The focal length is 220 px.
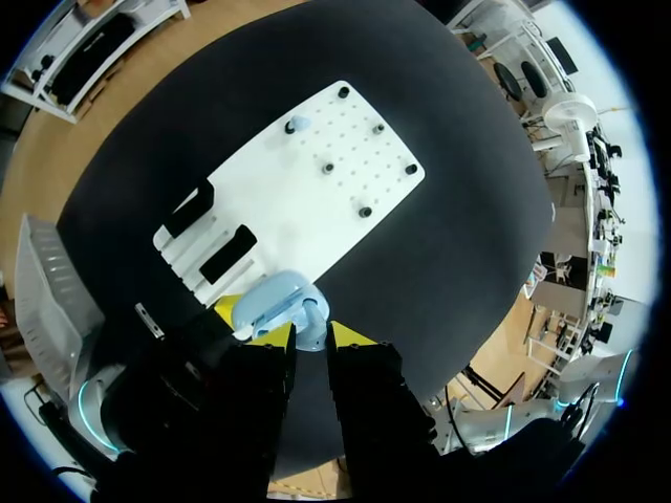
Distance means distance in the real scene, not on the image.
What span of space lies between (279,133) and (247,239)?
0.119 m

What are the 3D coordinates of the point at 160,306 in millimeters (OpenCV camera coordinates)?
(-195, 75, 211)

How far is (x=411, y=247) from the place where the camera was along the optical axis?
0.837 ft

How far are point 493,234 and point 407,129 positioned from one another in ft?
0.712

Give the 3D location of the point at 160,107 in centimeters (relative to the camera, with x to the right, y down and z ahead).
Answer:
(-20.9, -17.9, 19.0)

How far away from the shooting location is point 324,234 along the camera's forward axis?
231mm

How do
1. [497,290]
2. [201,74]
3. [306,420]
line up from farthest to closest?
[497,290] > [306,420] > [201,74]

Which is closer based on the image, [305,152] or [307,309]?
[307,309]

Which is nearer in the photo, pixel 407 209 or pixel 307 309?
pixel 307 309

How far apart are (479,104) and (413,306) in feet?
1.231

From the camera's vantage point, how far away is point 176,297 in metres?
0.214

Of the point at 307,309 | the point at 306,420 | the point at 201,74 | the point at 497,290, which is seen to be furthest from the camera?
the point at 497,290

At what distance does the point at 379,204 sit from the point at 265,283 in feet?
0.562

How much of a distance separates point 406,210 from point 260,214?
16.6 centimetres

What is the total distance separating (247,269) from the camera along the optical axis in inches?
8.67

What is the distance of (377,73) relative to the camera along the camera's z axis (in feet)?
0.756

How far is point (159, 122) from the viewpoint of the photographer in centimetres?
19.3

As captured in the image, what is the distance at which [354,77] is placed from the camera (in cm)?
22.6

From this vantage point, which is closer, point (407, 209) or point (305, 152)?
point (305, 152)

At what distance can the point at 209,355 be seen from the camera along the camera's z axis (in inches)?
8.91

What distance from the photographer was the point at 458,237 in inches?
10.52

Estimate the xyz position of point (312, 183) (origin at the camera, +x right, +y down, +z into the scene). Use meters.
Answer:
(-0.009, -0.063, 0.224)

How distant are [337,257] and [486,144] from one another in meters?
0.323
